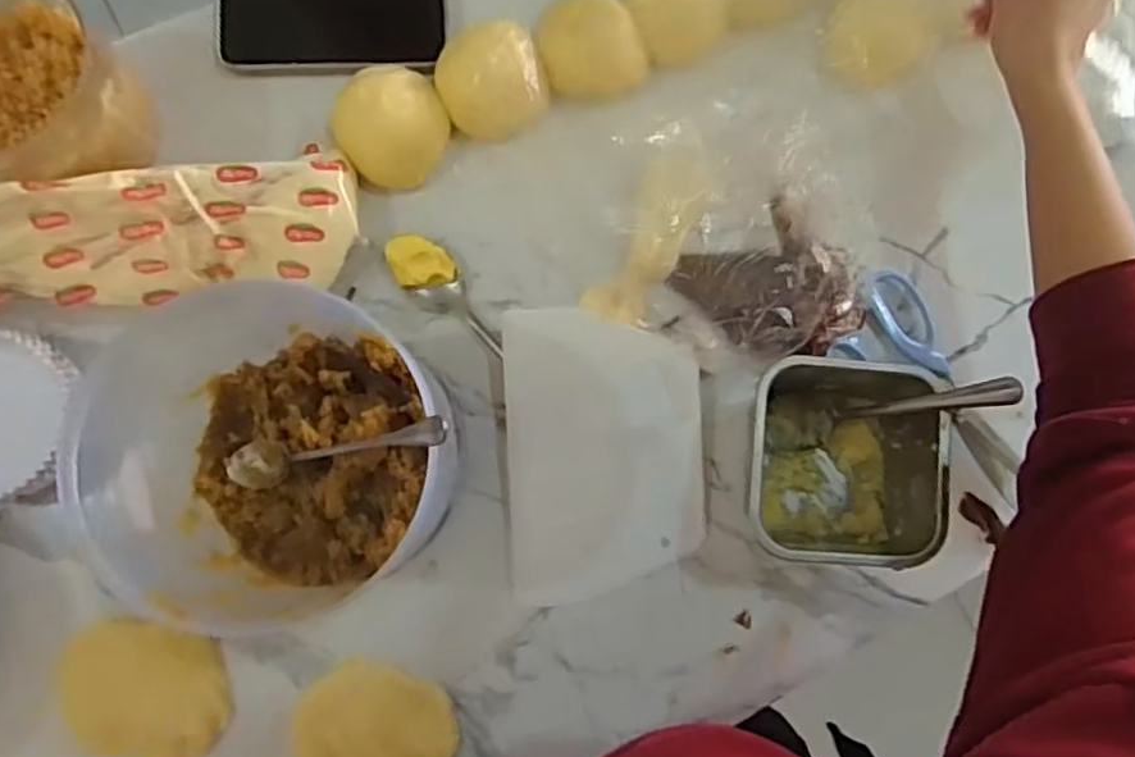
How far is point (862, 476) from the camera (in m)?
0.465
